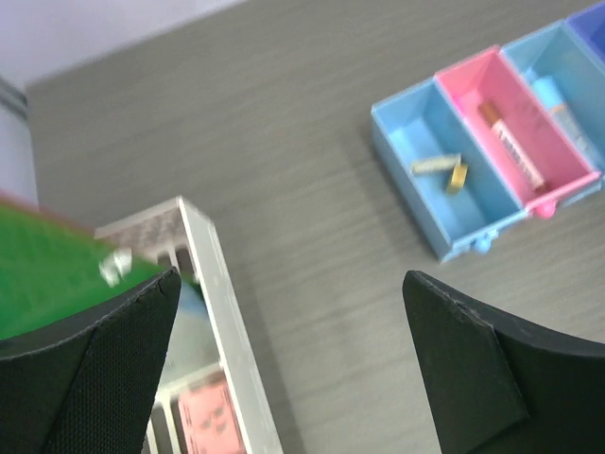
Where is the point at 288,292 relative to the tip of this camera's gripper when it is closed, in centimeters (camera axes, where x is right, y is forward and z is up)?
(-1.3, 26.7, -5.3)

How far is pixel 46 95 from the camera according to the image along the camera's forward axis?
1.803 ft

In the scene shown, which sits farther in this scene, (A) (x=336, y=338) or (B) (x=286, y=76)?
(B) (x=286, y=76)

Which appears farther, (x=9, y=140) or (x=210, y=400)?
(x=9, y=140)

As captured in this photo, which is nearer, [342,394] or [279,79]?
[342,394]

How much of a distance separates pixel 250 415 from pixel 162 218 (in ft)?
0.67

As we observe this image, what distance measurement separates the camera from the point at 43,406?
6.8 cm

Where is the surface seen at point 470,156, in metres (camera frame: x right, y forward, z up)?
(0.175, 0.388, 0.076)

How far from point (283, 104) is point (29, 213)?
1.167 feet

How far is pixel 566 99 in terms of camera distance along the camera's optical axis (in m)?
0.41

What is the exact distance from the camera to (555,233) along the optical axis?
0.40 metres

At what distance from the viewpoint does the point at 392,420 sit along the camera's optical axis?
36.6 centimetres

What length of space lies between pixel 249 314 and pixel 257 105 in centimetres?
27.1

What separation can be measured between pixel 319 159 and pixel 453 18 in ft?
0.88

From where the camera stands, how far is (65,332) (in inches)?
3.29

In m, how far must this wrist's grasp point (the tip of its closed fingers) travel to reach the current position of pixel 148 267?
0.18

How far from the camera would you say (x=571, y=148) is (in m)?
0.35

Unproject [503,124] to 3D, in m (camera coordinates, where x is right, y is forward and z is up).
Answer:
(0.227, 0.418, 0.119)

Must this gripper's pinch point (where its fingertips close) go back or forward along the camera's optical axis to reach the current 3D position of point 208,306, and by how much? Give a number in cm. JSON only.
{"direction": "forward", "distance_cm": 19.9}

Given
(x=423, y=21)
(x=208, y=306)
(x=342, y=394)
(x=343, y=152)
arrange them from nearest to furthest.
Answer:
(x=208, y=306) → (x=342, y=394) → (x=343, y=152) → (x=423, y=21)

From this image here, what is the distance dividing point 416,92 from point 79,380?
1.328ft

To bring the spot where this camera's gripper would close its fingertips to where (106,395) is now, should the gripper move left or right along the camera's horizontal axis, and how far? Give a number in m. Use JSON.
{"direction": "left", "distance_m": 0.046}

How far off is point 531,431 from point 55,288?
27.1 cm

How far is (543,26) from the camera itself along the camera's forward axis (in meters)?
0.47

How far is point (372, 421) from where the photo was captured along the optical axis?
14.48 inches

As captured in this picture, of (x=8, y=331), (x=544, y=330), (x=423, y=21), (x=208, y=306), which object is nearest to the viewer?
(x=544, y=330)

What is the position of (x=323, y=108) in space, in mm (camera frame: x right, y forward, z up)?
(26, 478, 156)
